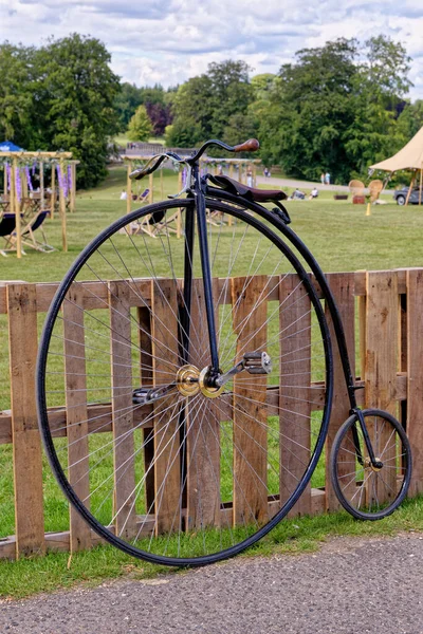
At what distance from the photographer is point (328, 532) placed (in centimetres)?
421

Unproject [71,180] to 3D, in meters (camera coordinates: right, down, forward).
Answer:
(-5.79, -5.66, 38.00)

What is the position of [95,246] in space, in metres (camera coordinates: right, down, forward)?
(-0.44, -0.27, 3.49)

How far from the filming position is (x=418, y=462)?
470 cm

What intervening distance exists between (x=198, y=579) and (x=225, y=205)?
155cm

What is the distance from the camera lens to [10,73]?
7369cm

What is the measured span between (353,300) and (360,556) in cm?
121

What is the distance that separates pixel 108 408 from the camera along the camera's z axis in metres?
3.93

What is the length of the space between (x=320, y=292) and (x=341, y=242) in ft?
61.4

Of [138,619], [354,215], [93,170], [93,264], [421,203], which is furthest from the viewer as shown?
[93,170]

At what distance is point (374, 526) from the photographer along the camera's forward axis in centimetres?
429

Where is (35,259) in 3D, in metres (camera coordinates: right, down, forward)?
(-3.54, -1.16, 18.45)

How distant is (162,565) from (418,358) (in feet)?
5.56

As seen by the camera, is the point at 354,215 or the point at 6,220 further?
the point at 354,215

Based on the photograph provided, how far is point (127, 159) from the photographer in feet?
73.3

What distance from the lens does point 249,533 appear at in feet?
13.7

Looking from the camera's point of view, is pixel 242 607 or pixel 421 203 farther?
pixel 421 203

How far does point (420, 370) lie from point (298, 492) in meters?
0.98

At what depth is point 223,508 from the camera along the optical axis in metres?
4.25

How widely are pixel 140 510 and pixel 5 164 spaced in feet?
49.6

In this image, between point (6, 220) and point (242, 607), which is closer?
point (242, 607)

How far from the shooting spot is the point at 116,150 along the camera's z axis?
79.9m

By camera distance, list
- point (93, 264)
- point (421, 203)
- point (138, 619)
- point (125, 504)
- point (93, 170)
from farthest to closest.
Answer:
point (93, 170)
point (421, 203)
point (93, 264)
point (125, 504)
point (138, 619)
